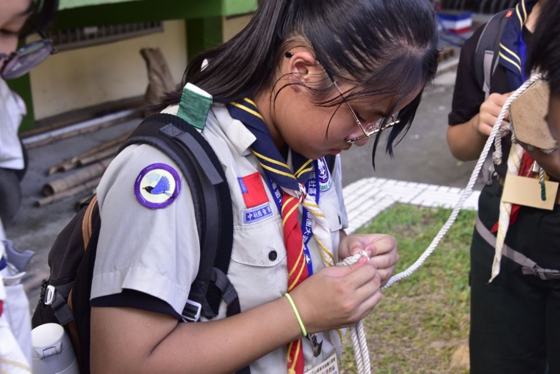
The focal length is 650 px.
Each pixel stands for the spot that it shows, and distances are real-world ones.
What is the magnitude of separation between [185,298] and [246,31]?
591 millimetres

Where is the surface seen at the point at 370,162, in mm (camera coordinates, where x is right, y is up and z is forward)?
(868, 236, 6195)

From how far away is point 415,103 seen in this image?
5.03 feet

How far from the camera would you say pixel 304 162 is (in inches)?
59.6

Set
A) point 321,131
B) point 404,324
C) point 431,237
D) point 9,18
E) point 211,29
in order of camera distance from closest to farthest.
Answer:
point 321,131, point 9,18, point 404,324, point 431,237, point 211,29

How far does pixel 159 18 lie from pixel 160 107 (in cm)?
435

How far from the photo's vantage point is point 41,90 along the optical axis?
6156 millimetres

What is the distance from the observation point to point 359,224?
15.3 feet

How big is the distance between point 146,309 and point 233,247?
0.69 ft

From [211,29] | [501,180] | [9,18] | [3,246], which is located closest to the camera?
[3,246]

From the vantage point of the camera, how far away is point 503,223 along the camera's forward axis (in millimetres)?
1969

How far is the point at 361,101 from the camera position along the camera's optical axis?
52.4 inches

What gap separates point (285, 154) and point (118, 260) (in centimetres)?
49

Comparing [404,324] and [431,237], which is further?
[431,237]

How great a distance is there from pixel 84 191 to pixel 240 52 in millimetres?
4004

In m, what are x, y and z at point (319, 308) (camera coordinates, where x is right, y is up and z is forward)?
(0.08, -0.25, 1.33)

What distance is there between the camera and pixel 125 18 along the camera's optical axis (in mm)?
5781

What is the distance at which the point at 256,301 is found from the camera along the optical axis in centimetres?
134

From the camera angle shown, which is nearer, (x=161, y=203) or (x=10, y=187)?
(x=161, y=203)

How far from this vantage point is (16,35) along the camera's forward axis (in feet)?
6.52

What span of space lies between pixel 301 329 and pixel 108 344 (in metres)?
0.38

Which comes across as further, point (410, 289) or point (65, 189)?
point (65, 189)

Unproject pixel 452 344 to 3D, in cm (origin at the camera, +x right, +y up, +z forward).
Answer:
(91, -83, 341)
